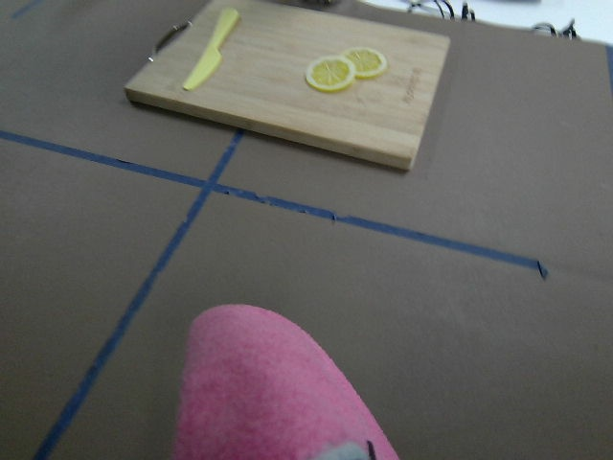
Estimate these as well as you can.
the surface at 406,354 distance from lens	331 mm
the surface at 301,222 to the surface at 390,403 straight line	171 mm
range to the surface at 301,222	403 mm
distance from the surface at 437,410 to the surface at 318,117	303 mm
